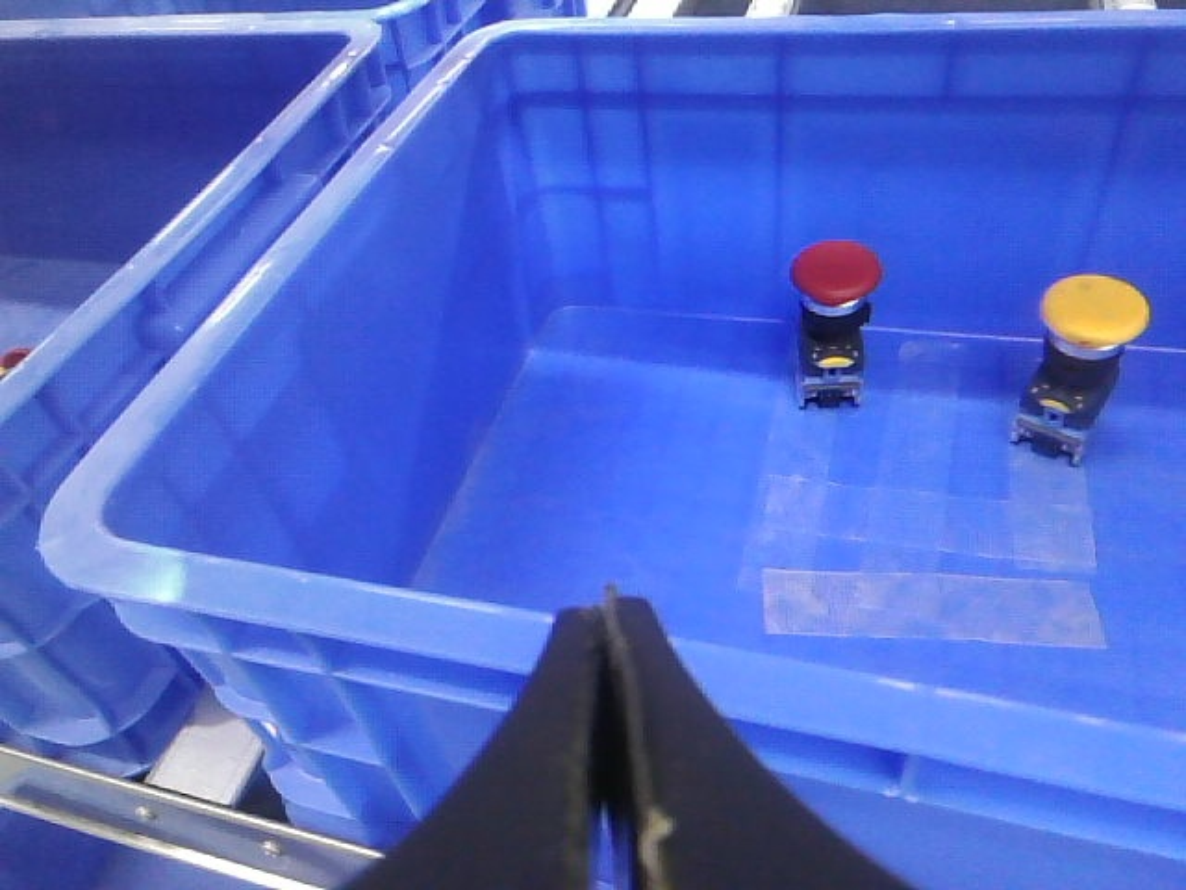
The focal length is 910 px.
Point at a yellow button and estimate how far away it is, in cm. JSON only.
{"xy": [1096, 310], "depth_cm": 36.0}
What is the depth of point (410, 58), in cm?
47.2
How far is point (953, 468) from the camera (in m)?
0.42
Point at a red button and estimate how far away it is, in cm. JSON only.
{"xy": [836, 271], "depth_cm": 40.3}
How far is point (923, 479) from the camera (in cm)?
41.3
